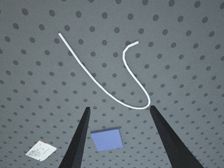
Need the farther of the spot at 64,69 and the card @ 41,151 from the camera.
the card @ 41,151
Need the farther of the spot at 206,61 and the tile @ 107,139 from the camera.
the tile @ 107,139
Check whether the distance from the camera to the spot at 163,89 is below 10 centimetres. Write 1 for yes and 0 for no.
0
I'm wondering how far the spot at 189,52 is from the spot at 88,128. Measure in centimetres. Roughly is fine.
28 centimetres
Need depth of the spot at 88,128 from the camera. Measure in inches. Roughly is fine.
12 inches
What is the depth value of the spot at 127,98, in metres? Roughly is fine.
0.26 metres
